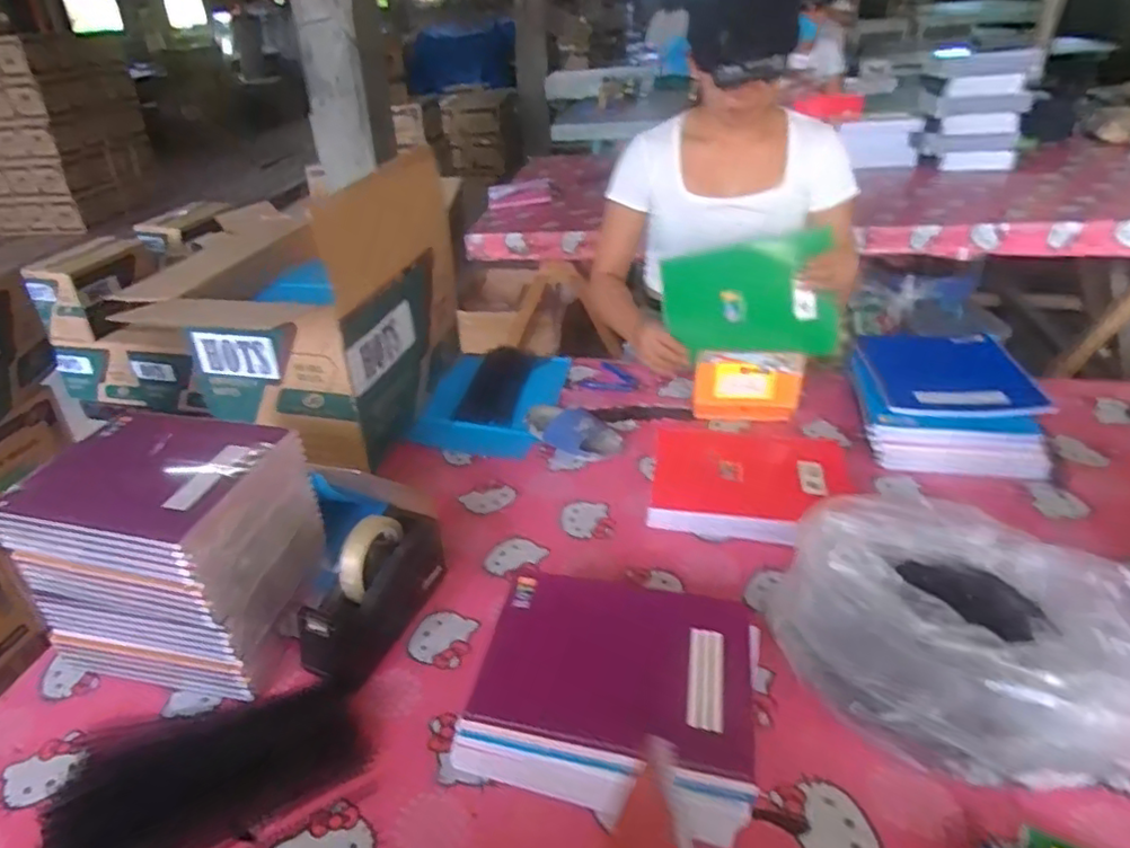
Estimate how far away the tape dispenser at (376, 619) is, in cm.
80.4
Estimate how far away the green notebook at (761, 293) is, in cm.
108.4
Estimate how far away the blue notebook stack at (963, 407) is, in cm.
106.4
